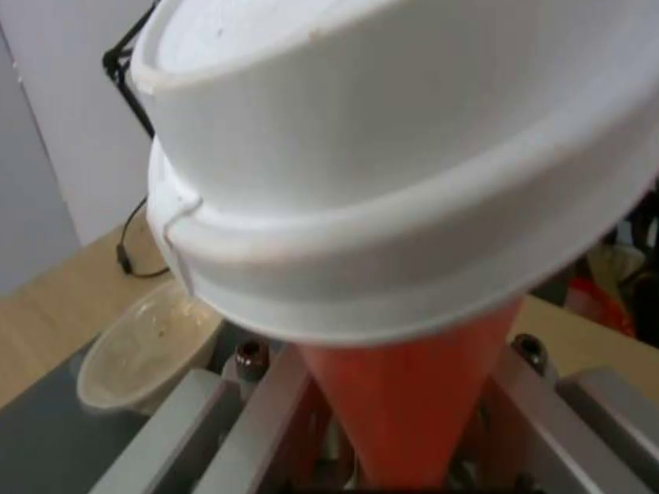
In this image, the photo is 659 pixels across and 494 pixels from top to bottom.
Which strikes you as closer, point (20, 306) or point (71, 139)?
point (20, 306)

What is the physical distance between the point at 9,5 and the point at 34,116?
0.21 metres

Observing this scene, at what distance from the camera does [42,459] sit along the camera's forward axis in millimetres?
489

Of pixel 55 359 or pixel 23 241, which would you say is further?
pixel 23 241

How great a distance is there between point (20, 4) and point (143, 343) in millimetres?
819

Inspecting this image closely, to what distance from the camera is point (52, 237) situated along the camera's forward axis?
3.733 ft

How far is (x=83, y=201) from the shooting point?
115.4cm

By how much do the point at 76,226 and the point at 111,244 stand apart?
0.48 m

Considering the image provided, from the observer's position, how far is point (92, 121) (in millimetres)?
1076

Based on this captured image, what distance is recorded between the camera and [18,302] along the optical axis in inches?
28.01

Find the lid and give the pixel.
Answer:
(422, 136)

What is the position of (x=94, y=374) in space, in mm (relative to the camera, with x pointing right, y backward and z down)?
(-301, -488, 123)

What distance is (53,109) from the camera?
1032 mm

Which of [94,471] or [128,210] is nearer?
[94,471]

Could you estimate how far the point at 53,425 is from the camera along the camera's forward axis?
521 millimetres

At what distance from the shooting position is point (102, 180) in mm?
1148

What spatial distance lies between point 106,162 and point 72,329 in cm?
61.0

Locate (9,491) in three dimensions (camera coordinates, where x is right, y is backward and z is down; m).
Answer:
(-0.391, -0.466, 0.223)
